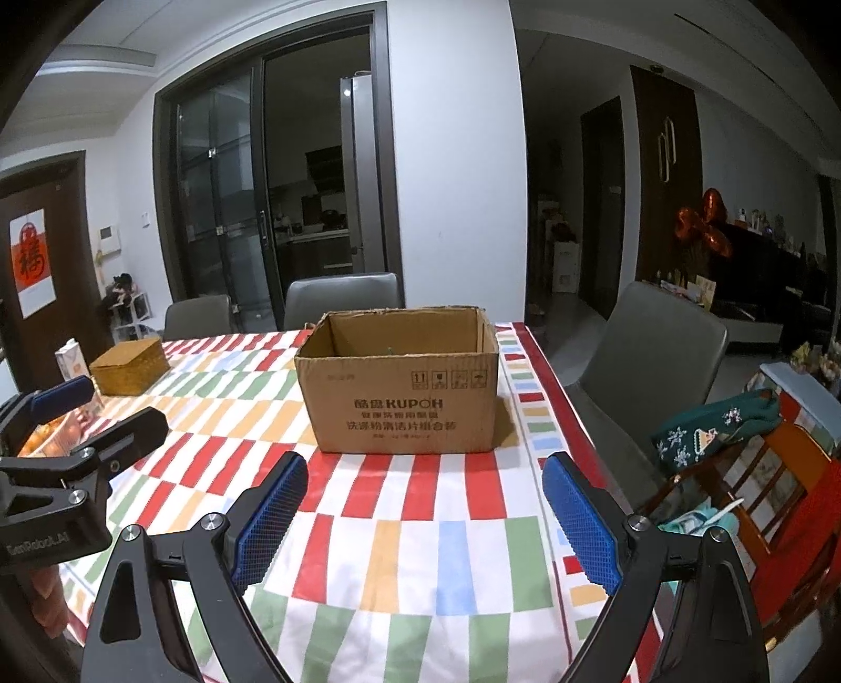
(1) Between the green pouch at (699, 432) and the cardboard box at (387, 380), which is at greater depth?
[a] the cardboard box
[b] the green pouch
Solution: b
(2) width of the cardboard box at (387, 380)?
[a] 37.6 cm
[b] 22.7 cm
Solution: b
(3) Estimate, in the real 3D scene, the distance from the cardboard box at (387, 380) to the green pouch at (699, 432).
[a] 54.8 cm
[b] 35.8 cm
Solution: a
